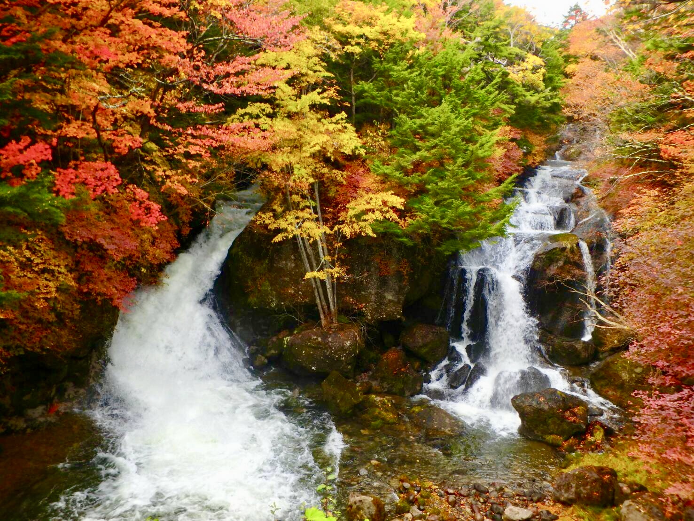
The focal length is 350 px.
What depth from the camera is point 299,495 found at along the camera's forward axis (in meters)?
7.21

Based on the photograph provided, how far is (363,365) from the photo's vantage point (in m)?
12.3

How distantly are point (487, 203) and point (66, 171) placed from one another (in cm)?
1125

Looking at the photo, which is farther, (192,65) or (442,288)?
(442,288)

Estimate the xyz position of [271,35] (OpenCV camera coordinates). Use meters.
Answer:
(-2.12, -6.30, 9.84)

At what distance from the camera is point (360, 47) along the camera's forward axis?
12.4 m

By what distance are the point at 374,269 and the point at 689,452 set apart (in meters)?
8.77

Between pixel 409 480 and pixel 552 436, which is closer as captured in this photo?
pixel 409 480

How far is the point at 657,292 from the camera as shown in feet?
22.8

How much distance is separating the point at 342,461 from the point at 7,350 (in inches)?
297

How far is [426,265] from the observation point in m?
13.4

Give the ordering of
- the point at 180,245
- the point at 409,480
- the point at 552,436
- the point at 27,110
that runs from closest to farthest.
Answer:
the point at 27,110 → the point at 409,480 → the point at 552,436 → the point at 180,245

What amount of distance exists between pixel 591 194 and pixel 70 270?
20.8 m

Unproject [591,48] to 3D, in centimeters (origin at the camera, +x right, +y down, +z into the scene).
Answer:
(1563, -1354, 2247)

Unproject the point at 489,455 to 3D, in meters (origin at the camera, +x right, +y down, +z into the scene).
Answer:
(3.47, 4.76, 8.59)

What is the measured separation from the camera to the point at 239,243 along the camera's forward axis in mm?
13125

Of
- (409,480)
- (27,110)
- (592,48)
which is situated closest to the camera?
(27,110)

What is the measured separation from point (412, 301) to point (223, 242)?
7.62 metres

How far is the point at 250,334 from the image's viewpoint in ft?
42.7

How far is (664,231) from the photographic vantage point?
733cm

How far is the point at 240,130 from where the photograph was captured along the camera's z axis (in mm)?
10094

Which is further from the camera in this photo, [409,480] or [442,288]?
[442,288]

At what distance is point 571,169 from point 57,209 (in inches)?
963
